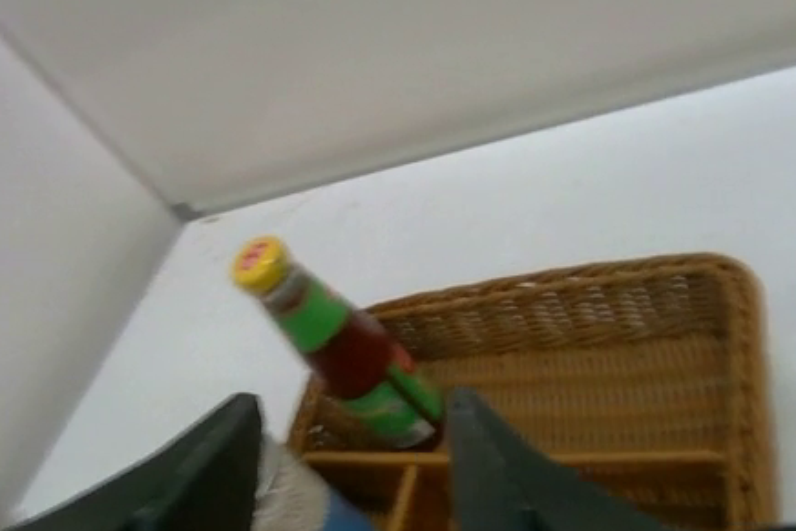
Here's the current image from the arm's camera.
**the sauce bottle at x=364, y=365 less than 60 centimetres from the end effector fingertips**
Yes

